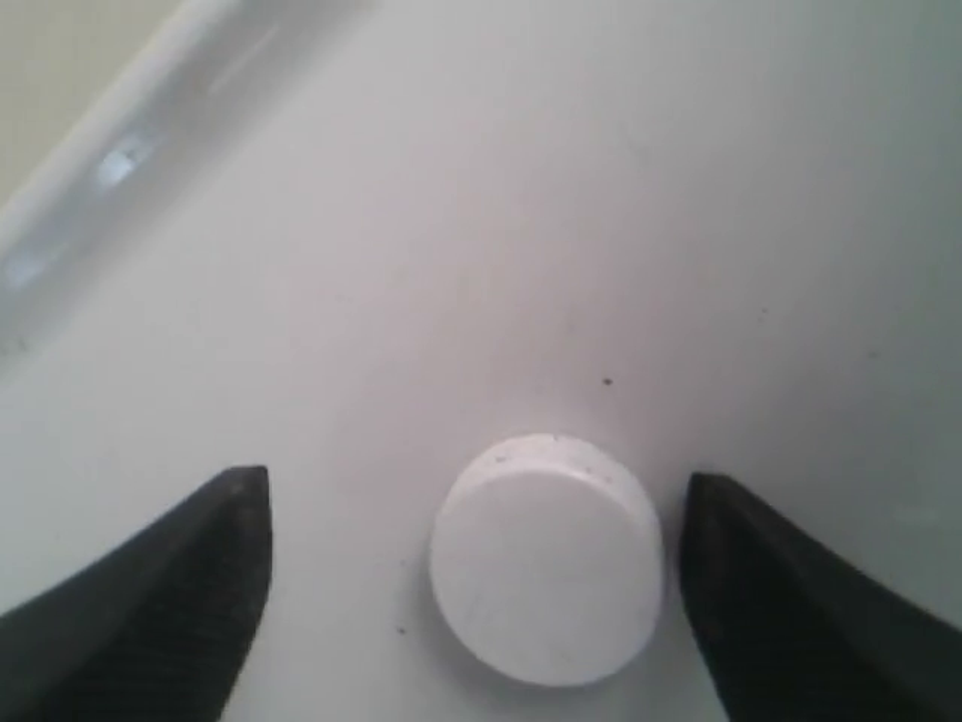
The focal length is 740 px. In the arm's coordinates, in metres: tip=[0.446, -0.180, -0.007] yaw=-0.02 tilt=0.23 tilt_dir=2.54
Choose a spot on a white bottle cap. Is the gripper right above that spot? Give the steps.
White bottle cap: pixel (544, 561)
Spot straight below the gripper: (495, 505)
Offset right in the picture ≈ 0.008 m
Offset up in the picture ≈ -0.010 m
Picture right, in the arm's axes = (cos(yaw), sin(yaw)) = (cos(-0.02), sin(-0.02)) = (1.000, -0.020)
Picture up, in the arm's axes = (-sin(yaw), cos(yaw)) = (0.020, 1.000)
Move = offset right × picture right + offset up × picture up = 0.008 × (1.000, -0.020) + (-0.010) × (0.020, 1.000) = (0.008, -0.010) m
Target = tip + move = (0.446, -0.180) + (0.008, -0.010) = (0.454, -0.190) m
Length of the move = √(0.008² + (-0.010)²) = 0.013 m
Lined up (within 0.02 m)? 0.013 < 0.02, so yes
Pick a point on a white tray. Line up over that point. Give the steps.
White tray: pixel (453, 226)
Spot straight below the gripper: (495, 505)
Offset right in the picture ≈ -0.011 m
Offset up in the picture ≈ 0.046 m
Picture right, in the arm's axes = (cos(yaw), sin(yaw)) = (cos(-0.02), sin(-0.02)) = (1.000, -0.020)
Picture up, in the arm's axes = (-sin(yaw), cos(yaw)) = (0.020, 1.000)
Move = offset right × picture right + offset up × picture up = -0.011 × (1.000, -0.020) + 0.046 × (0.020, 1.000) = (-0.010, 0.046) m
Target = tip + move = (0.446, -0.180) + (-0.010, 0.046) = (0.436, -0.134) m
Length of the move = √((-0.010)² + 0.046²) = 0.047 m
Already lined up (within 0.02 m)? 0.047 ≥ 0.02, so no
